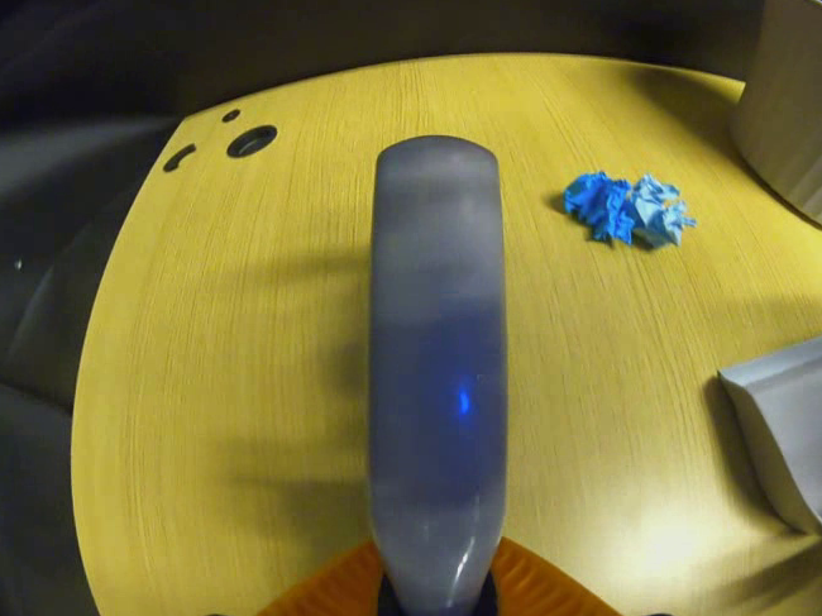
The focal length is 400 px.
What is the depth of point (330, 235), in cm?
27.2
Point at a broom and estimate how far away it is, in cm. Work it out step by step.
Pixel: (435, 369)
Edges: (369, 468), (505, 468)
Size in pixels = 505 − 369 = 136 px
True size ≈ 3.9 cm
Distance = focal length × true size ÷ size in pixels = 400 × 3.9 ÷ 136 = 11.5 cm
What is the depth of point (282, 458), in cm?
21.2
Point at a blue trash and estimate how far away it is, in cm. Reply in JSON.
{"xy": [629, 208], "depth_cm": 23.0}
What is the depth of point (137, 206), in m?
0.330
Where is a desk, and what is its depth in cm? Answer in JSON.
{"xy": [235, 395], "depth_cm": 23.1}
